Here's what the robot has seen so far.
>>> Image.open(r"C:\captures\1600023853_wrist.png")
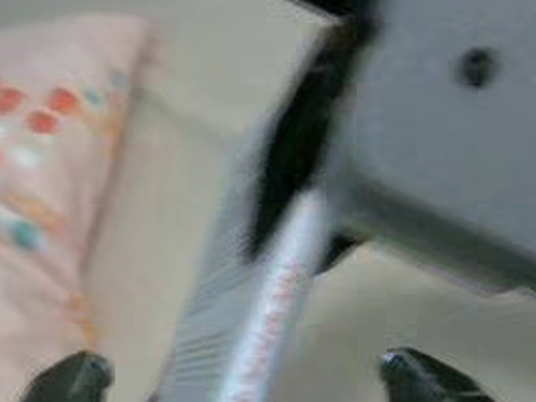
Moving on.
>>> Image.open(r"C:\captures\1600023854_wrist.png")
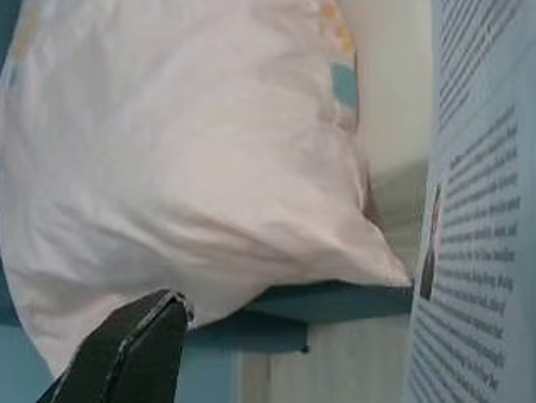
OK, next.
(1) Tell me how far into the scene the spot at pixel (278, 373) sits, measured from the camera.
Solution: about 40.7 inches
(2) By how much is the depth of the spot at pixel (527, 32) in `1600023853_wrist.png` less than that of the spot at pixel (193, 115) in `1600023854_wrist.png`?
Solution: 14.3 inches
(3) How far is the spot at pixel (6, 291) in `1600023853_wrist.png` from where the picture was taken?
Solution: about 22.1 inches
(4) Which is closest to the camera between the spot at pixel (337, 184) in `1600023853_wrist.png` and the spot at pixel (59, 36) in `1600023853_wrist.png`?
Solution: the spot at pixel (337, 184) in `1600023853_wrist.png`
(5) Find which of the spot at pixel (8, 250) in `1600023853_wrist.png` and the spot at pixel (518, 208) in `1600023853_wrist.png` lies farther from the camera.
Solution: the spot at pixel (8, 250) in `1600023853_wrist.png`
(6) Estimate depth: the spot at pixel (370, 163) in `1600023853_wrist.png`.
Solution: about 5.1 inches
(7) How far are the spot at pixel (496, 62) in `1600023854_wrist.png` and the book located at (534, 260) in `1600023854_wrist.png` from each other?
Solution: about 1.6 inches
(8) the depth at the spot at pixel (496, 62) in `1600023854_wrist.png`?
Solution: about 4.1 inches
